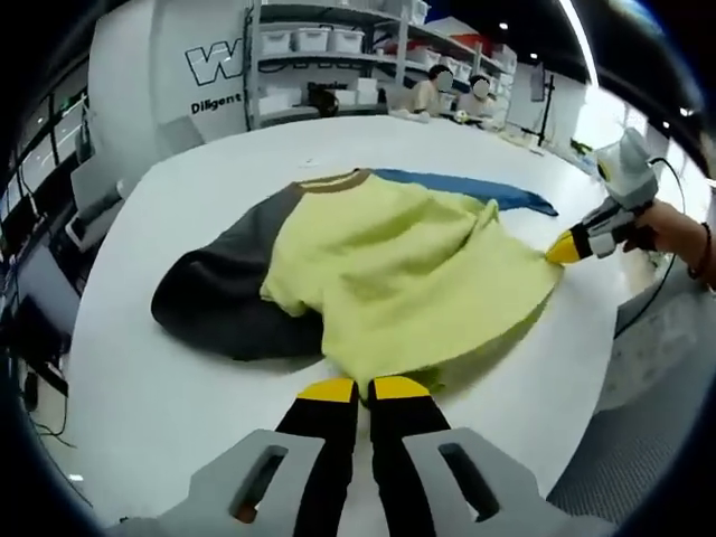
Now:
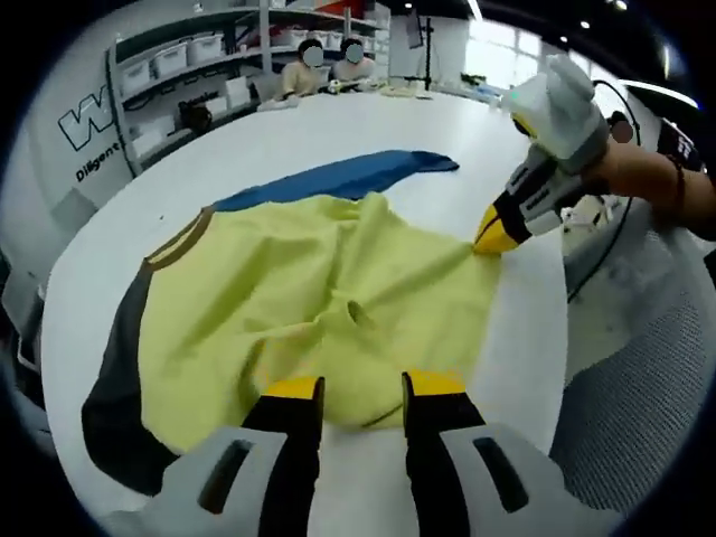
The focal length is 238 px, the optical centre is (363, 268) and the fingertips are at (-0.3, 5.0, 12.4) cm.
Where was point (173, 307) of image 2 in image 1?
[318, 223]
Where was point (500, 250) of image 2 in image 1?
[565, 261]
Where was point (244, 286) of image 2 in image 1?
[388, 231]
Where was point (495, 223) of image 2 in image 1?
[567, 238]
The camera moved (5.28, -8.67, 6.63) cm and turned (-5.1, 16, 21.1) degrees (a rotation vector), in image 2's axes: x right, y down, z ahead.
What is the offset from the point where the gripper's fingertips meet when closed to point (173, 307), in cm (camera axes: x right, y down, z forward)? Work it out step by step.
Match in image 1: (318, 223)
Lens distortion: too large to triangulate
Depth: about 18.1 cm
Right of the camera: about -19.1 cm
Down from the camera: about 3.9 cm
Offset = (right, down, depth) - fingertips = (-19.1, 3.9, 18.1) - (-0.3, 5.0, 12.4) = (-18.8, -1.1, 5.7) cm
Would closing now pinch that exact spot? no
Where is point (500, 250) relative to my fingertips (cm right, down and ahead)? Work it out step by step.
Match in image 1: (565, 261)
Lens distortion: too large to triangulate
Depth: about 20.4 cm
Right of the camera: about 13.4 cm
Down from the camera: about -1.8 cm
Offset = (right, down, depth) - fingertips = (13.4, -1.8, 20.4) - (-0.3, 5.0, 12.4) = (13.7, -6.8, 8.0) cm
Would closing now pinch that exact spot? no
